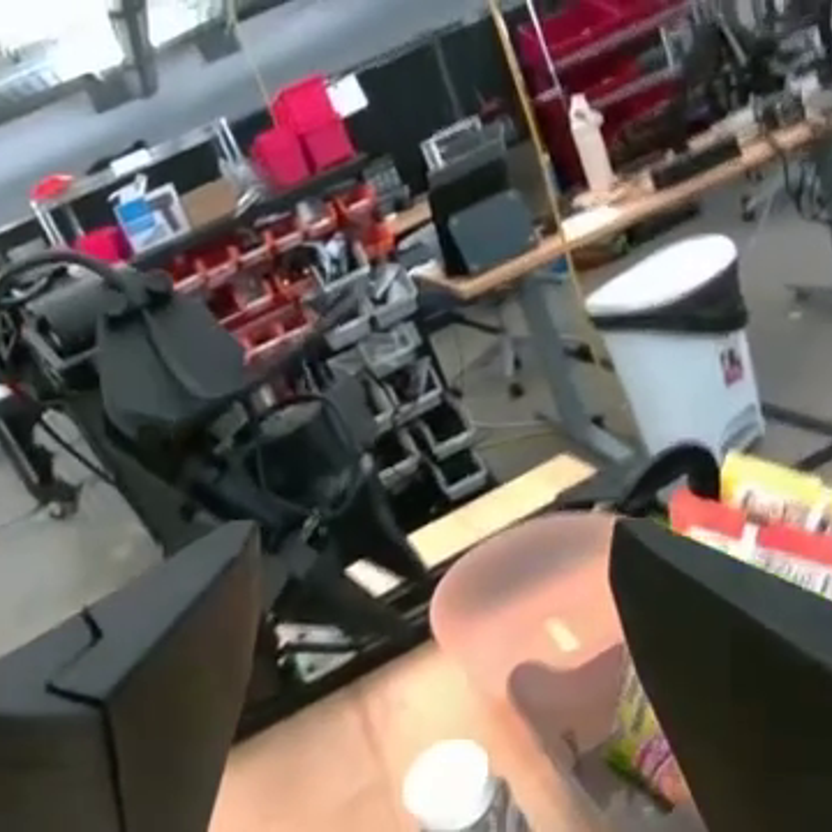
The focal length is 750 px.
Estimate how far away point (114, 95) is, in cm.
478.3
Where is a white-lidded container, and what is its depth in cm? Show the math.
Position in the image: (669, 313)
Endpoints: (613, 362), (748, 339)
Size in pixels = sqrt((748 - 613)^2 + (362 - 339)^2) = 137 px
Physical size ≈ 37.1 cm
Depth = focal length * physical size / size in pixels = 750 * 37.1 / 137 = 203.1 cm
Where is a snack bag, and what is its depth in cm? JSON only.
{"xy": [782, 495], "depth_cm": 41.3}
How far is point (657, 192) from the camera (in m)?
2.257
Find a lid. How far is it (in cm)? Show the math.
Position in the image: (678, 269)
Endpoints: (591, 313), (731, 243)
Size in pixels = sqrt((731 - 591)^2 + (313 - 243)^2) = 157 px
Physical size ≈ 44.5 cm
Depth = focal length * physical size / size in pixels = 750 * 44.5 / 157 = 212.6 cm
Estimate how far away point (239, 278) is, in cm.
217.4
